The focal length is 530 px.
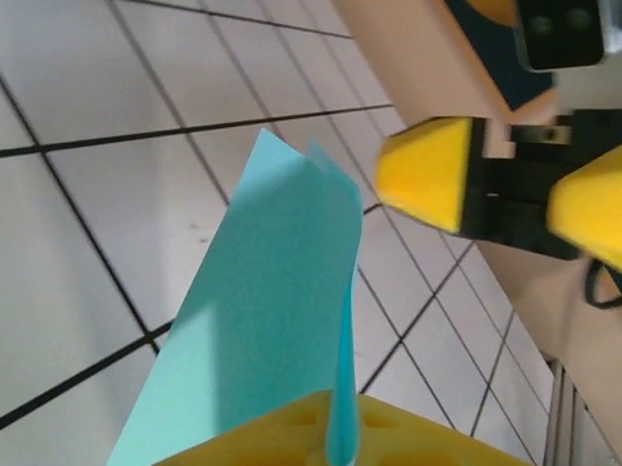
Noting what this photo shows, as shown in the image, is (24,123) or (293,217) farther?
(24,123)

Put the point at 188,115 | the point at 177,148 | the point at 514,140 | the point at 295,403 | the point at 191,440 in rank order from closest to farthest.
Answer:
the point at 295,403 < the point at 191,440 < the point at 514,140 < the point at 177,148 < the point at 188,115

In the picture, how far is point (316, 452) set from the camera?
71 millimetres

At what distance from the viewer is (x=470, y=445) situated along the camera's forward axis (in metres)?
0.073

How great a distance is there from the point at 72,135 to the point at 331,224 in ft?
0.614

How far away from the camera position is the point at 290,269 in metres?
0.119

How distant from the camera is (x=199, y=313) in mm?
113

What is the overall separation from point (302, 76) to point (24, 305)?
1.163 ft

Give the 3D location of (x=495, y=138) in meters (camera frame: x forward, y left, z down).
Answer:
(0.666, -0.238, -0.122)

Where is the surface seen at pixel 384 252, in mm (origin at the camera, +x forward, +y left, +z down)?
(456, -64, 17)

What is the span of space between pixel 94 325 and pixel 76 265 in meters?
0.028

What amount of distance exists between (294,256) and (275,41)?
41.1 centimetres

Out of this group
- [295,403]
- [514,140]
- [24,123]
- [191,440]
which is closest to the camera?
[295,403]

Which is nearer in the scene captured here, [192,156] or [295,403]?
[295,403]

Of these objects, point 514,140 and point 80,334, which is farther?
point 514,140

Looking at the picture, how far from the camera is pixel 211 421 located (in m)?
0.110

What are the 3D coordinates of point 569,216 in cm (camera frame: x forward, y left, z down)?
(15.5, -7.8, -0.5)

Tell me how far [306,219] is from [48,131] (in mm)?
183

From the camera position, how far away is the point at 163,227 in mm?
277

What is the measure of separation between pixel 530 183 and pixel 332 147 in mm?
244

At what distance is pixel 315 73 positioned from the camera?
1.715ft

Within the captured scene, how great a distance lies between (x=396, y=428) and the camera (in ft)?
0.249

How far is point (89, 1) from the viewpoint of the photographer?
0.314 meters
